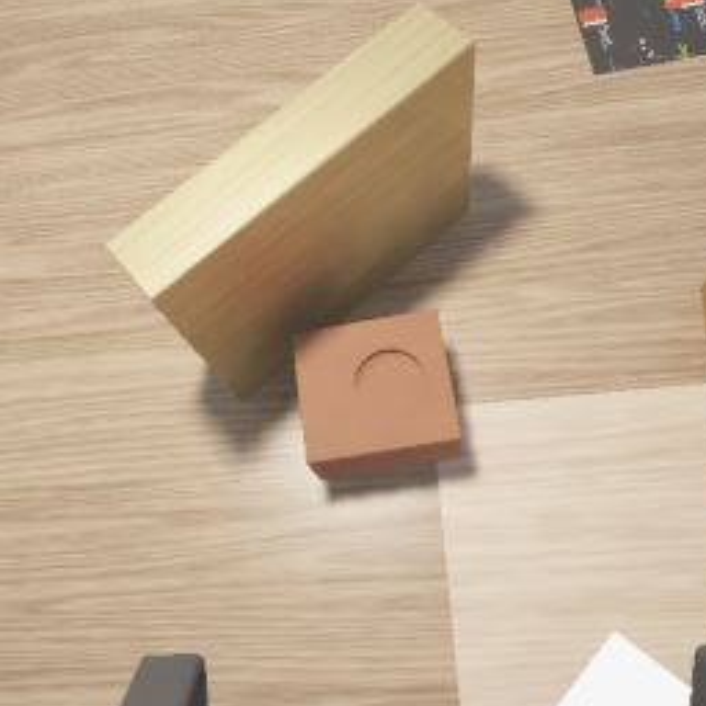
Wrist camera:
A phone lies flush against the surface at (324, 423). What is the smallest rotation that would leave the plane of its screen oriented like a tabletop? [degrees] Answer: 0 deg
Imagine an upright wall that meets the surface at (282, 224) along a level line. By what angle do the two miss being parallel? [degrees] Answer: 0 deg
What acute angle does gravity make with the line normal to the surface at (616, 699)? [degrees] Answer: 23 deg
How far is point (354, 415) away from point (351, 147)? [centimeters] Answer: 10.5 cm
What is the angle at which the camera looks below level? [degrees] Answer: 67 deg
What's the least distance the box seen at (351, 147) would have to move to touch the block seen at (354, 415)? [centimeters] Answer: 0.5 cm
